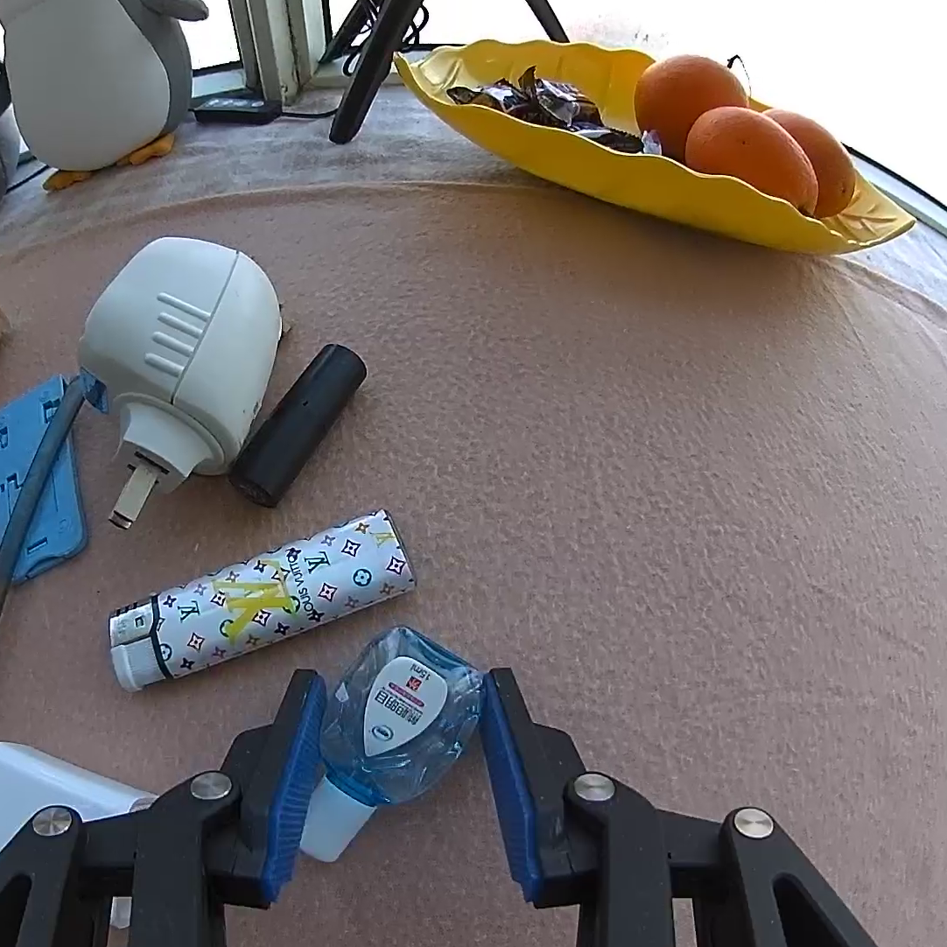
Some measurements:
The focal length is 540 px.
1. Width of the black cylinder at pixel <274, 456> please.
The black cylinder at pixel <274, 456>: about 1.6 centimeters.
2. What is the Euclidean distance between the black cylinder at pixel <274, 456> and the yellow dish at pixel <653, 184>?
My estimate is 17.7 centimeters.
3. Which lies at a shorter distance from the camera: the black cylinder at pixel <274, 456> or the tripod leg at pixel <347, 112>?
It's the black cylinder.
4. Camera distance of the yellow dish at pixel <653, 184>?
Maybe 15.9 centimeters.
